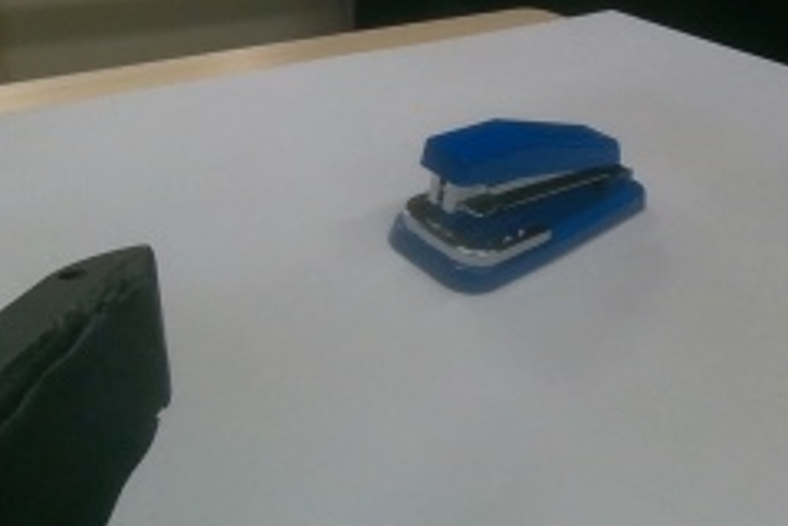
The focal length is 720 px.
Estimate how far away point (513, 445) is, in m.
0.22
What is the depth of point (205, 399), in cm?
22.8
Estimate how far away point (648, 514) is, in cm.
20.7
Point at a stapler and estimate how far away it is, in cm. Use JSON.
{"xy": [533, 189], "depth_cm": 31.7}
